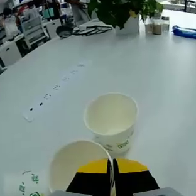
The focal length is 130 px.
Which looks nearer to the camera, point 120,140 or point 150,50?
point 120,140

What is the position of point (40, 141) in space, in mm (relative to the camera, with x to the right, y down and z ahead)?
(-128, 95, 262)

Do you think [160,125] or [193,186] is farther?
[160,125]

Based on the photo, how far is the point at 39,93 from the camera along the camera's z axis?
396 mm

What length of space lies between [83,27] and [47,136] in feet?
2.825

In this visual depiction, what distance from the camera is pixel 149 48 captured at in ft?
1.532

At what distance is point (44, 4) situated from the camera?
2860 mm

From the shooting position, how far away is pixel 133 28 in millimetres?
612

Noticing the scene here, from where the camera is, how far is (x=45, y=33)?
98.63 inches

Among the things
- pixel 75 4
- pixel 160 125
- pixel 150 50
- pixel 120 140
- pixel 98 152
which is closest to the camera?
pixel 98 152

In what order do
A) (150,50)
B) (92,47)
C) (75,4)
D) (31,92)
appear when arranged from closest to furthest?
(31,92) → (150,50) → (92,47) → (75,4)

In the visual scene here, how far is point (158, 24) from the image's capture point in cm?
56.2

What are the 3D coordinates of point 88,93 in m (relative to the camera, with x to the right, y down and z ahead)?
(-0.024, -0.012, 0.344)

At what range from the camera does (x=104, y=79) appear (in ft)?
1.224

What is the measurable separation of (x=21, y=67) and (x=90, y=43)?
40.5 cm

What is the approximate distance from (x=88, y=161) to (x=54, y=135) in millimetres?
163

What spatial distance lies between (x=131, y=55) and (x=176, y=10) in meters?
3.284

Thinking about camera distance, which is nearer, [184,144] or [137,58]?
[184,144]

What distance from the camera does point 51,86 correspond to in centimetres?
40.8

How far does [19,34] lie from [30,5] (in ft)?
6.264

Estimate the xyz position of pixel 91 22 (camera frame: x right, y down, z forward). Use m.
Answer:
(-0.076, -0.716, 1.114)

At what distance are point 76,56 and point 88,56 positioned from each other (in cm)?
6.1

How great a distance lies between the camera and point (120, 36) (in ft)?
2.083
